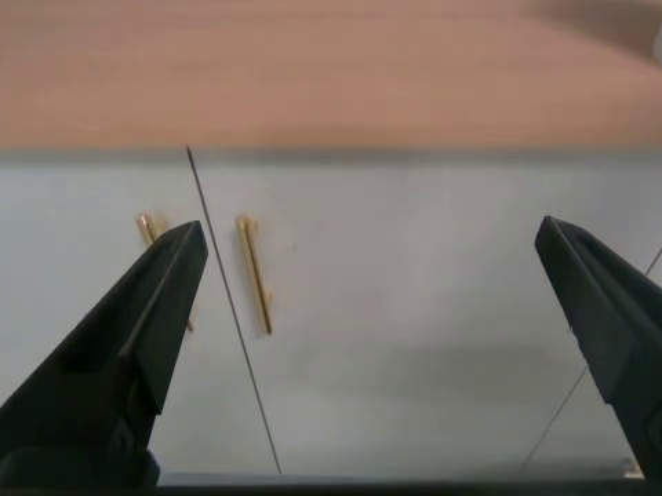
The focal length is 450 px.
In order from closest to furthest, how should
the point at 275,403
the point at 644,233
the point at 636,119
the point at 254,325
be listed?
the point at 636,119, the point at 644,233, the point at 254,325, the point at 275,403

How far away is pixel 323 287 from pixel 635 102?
0.901 feet

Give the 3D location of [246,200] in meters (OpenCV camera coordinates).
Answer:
(-0.065, -0.036, 0.345)

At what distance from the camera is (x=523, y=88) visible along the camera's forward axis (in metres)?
0.296

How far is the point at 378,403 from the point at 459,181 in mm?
348

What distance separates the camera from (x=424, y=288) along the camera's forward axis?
0.410m

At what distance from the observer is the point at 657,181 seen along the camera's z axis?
314 millimetres

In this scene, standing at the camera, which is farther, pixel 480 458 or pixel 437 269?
pixel 480 458

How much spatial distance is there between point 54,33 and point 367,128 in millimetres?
343

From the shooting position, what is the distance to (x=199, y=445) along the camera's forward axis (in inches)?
26.71

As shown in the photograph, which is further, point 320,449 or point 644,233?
point 320,449

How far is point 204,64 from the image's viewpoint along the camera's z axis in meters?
0.350

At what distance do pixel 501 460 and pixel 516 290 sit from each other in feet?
1.353

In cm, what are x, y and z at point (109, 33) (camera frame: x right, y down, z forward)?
(-20.7, -20.1, 42.3)

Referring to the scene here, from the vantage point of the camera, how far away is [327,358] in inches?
19.60

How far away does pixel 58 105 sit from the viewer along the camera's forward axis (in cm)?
30.6

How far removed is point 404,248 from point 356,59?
0.505 ft

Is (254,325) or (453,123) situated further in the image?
(254,325)

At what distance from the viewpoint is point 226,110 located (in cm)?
29.6

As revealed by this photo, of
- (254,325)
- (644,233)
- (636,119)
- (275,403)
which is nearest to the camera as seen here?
(636,119)

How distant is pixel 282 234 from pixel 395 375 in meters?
0.244

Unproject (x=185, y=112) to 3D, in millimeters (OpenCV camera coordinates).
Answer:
(-96, -90, 299)

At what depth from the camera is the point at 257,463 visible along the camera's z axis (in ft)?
2.384
